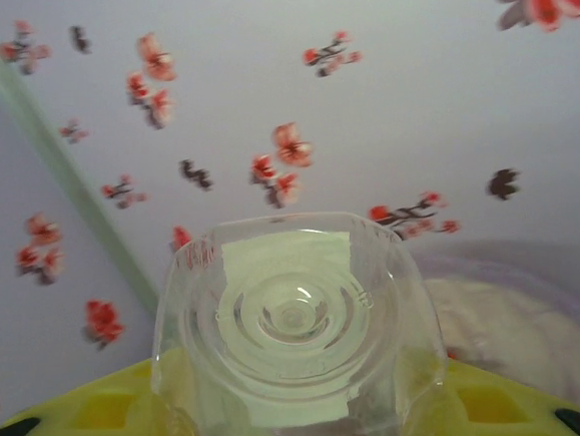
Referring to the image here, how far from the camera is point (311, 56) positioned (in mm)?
478

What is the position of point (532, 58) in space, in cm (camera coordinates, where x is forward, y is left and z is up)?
(38.4, -24.0, 15.8)

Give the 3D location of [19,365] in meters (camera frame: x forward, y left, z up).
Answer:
(0.727, 0.512, -0.279)

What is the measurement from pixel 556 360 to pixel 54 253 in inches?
33.40

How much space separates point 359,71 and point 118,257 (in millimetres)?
698

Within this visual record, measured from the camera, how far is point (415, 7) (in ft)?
1.32

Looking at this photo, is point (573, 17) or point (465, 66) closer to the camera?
point (573, 17)

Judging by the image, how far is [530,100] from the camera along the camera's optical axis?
40.5cm

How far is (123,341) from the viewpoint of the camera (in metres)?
0.91

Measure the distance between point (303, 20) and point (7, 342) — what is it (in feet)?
2.48

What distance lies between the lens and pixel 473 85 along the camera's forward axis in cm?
42.0

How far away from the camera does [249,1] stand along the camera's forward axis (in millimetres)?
471

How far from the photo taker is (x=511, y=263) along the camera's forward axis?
1.695 feet

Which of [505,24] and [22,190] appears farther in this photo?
[22,190]

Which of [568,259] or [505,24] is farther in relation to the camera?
[568,259]

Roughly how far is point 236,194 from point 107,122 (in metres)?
0.27

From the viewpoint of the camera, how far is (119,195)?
0.80 metres
